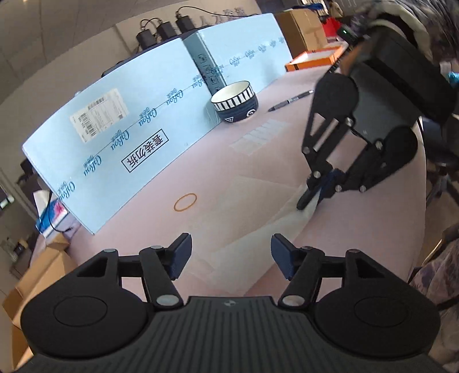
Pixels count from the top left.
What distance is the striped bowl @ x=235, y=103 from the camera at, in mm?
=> It's about 497 mm away.
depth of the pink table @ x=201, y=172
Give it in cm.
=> I'd say 42.4 cm.
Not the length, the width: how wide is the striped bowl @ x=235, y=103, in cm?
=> Maybe 11.1 cm.
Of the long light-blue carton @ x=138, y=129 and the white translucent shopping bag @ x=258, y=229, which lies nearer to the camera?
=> Pretty sure it's the white translucent shopping bag.
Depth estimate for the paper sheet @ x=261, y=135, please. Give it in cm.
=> That's 43.6 cm.
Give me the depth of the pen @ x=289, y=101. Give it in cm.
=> The camera is 50.7 cm from the pen @ x=289, y=101.
